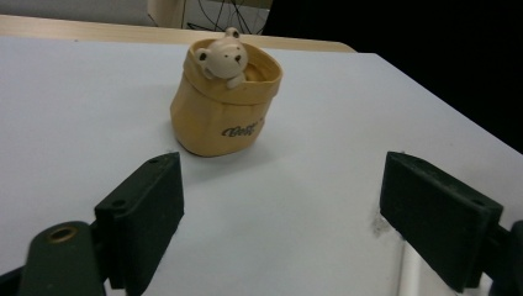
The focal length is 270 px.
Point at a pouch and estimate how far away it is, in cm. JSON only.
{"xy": [225, 100], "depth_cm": 19.4}
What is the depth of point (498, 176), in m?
0.377
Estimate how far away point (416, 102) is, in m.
0.491
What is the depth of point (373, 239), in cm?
22.4
